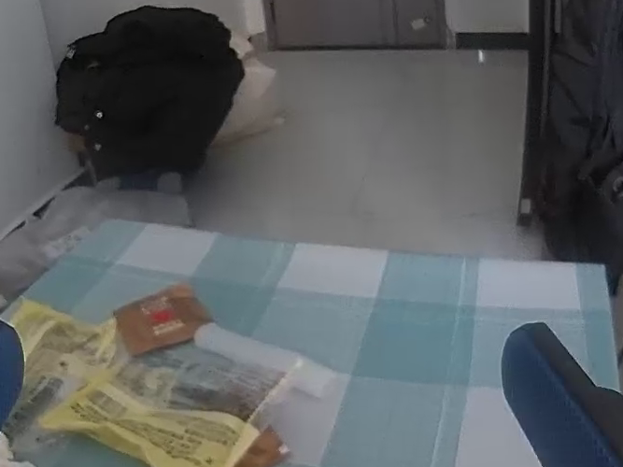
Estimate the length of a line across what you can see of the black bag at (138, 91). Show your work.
Actual size ≈ 44.5 cm
Endpoints: (57, 97), (239, 84)
Size in the image = √((239 - 57)² + (97 - 84)²) = 182 px
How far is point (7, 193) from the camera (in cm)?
126.5
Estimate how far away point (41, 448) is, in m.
0.301
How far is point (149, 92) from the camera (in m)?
1.246
